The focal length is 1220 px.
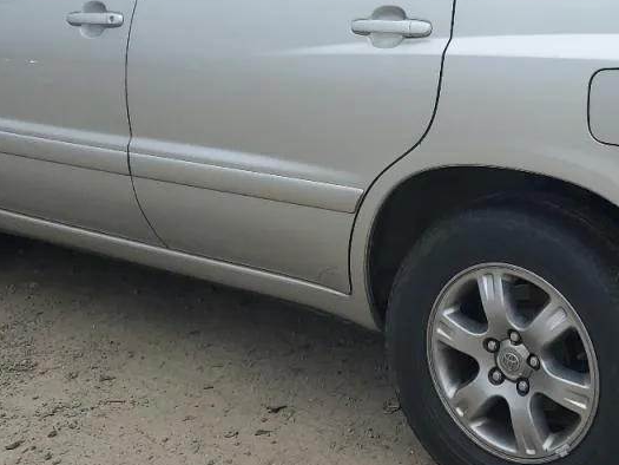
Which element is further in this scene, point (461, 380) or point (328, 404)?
point (328, 404)

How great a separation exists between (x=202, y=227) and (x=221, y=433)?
59 cm

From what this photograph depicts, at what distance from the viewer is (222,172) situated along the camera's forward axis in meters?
3.47

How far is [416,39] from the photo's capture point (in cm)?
297

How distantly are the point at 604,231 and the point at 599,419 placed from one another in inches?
16.9

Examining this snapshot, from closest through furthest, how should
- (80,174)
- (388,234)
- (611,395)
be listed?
1. (611,395)
2. (388,234)
3. (80,174)

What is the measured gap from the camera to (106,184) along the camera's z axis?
384 cm

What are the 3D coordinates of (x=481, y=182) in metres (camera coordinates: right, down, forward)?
(0.43, -0.12, 3.03)

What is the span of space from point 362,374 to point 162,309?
0.94 metres

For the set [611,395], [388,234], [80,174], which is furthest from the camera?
[80,174]

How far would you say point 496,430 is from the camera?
3.06 meters

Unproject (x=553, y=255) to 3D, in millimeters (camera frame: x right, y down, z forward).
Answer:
(557, 54, 2762)

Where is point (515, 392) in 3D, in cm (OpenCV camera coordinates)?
(50, 39, 296)

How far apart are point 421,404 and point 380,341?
105 centimetres

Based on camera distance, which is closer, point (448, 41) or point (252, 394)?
point (448, 41)

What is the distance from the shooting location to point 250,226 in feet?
11.4

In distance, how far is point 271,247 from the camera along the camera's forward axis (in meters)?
3.47

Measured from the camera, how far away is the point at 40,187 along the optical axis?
4079 millimetres

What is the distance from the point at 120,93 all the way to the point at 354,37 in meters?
0.90

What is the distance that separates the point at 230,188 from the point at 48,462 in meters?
0.90

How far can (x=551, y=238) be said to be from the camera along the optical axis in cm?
276

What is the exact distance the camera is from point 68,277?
4.92m

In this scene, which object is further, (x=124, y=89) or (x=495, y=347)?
(x=124, y=89)
